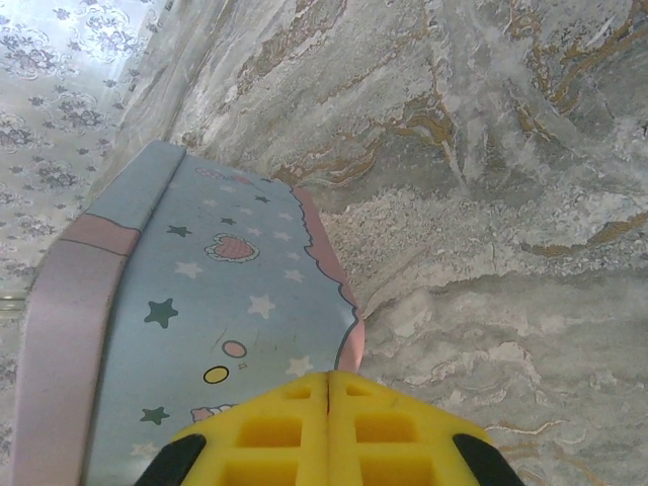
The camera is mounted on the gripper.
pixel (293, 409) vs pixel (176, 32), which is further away pixel (176, 32)
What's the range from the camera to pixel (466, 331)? 156 mm
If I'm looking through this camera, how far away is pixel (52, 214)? 611 mm
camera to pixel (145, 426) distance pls 97 mm
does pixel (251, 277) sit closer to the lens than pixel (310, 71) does yes
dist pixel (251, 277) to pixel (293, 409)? 46 mm
